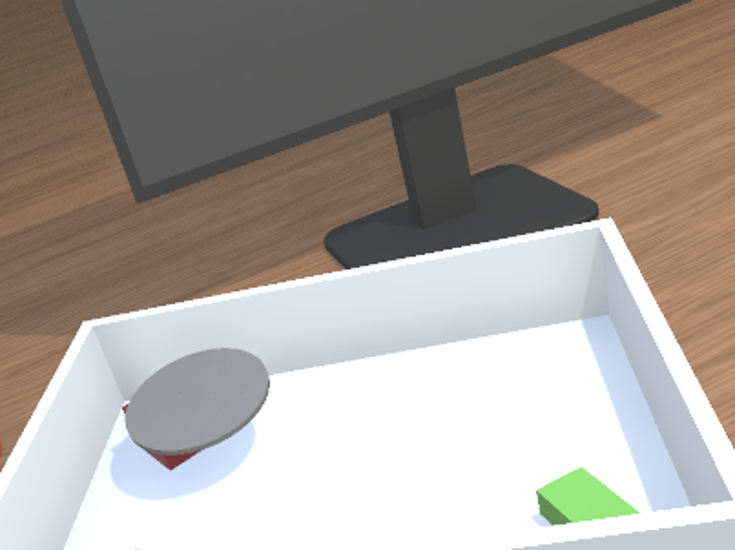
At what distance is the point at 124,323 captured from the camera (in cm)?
68.8

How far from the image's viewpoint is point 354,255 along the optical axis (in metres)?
0.84

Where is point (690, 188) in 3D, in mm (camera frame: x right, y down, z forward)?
(284, -76, 835)

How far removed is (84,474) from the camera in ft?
2.06

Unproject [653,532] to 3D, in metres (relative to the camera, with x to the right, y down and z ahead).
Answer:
(0.122, 0.110, 0.396)

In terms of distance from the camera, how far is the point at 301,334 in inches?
27.20

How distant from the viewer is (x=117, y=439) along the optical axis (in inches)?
26.59

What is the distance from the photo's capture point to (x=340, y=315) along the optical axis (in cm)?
68.3

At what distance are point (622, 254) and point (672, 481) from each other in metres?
0.16

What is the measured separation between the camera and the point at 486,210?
0.87 metres

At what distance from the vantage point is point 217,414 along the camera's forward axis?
23.64 inches

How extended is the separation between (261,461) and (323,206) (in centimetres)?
42.9

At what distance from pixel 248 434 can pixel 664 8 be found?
0.55 metres

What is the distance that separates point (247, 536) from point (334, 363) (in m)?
0.18

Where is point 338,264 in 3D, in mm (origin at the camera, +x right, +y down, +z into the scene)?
(-28, -9, 859)

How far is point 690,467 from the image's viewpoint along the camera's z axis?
0.48 metres
